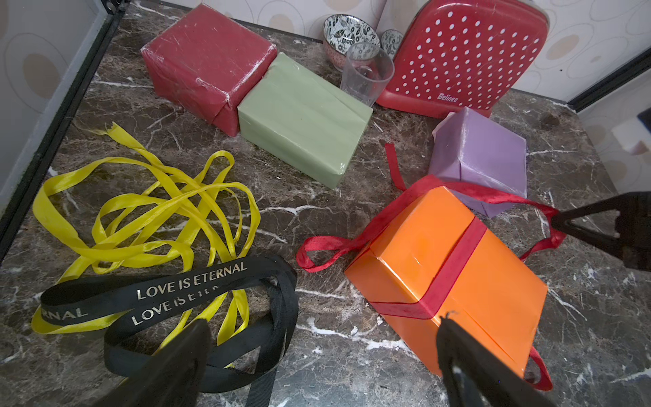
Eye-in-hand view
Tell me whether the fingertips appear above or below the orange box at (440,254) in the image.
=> In the image, the fingertips are below the orange box at (440,254).
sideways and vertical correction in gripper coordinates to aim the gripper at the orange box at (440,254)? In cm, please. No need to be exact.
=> The alignment correction needed for the orange box at (440,254) in the end effector's frame is 13 cm right and 7 cm down.
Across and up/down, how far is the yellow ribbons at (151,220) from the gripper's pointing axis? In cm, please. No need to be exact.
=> Move the gripper 21 cm left and 6 cm down.
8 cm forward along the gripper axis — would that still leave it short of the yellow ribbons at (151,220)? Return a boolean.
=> true
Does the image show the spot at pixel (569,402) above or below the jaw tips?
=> In the image, the spot at pixel (569,402) is below the jaw tips.
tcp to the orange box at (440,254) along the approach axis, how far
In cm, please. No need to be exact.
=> Approximately 14 cm.
